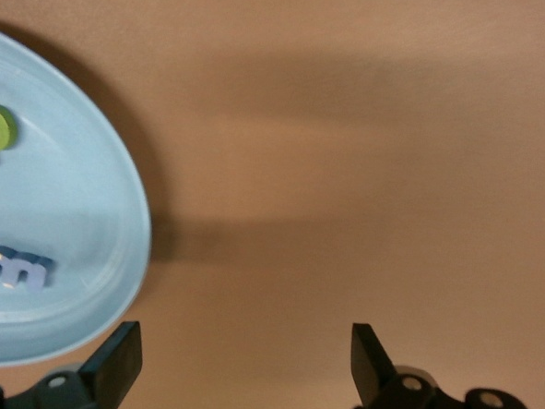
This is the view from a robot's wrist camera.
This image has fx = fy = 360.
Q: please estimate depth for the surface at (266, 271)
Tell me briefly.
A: Maybe 9.7 inches.
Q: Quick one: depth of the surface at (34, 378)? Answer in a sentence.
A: The depth is 10.2 inches.
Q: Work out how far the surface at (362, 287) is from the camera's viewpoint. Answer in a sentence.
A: That's 10.4 inches.
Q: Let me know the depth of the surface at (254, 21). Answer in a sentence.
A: I'd estimate 7.3 inches.
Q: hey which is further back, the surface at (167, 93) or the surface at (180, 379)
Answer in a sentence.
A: I think the surface at (180, 379).
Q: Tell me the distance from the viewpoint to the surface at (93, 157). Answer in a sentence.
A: It's about 7.6 inches away.
